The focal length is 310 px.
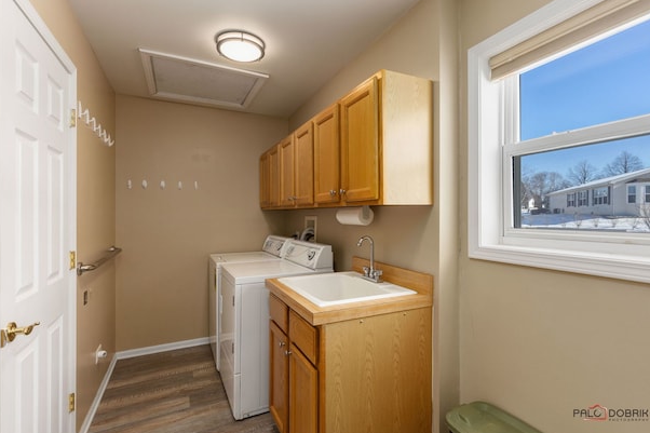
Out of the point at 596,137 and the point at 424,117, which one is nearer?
the point at 596,137

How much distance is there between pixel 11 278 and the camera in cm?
114

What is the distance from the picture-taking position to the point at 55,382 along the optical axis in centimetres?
155

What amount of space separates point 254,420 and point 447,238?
5.71 feet

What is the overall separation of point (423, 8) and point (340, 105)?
2.18 ft

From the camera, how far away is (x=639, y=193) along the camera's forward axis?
3.61ft

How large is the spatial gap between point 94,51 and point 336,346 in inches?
100

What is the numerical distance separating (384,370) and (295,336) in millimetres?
473

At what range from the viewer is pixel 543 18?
1.25 metres

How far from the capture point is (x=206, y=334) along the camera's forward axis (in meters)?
3.39

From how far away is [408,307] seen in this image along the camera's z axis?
1560 mm

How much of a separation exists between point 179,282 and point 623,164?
3.48m

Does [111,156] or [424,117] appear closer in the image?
[424,117]

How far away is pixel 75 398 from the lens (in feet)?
5.91

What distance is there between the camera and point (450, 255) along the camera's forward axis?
1619mm

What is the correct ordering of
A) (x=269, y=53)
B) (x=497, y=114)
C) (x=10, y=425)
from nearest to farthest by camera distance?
(x=10, y=425) → (x=497, y=114) → (x=269, y=53)

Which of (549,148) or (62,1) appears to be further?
(62,1)

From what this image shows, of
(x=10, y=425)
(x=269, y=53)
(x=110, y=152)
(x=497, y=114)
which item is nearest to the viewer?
(x=10, y=425)

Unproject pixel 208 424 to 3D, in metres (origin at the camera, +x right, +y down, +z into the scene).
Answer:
(-0.76, 1.36, 2.08)

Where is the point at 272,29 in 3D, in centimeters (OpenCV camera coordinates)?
(-33, -118, 197)

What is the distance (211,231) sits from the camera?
340 cm

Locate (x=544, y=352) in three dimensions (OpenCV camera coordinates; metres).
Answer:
(0.90, 0.56, 1.28)

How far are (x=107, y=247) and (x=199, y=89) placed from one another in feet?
5.15
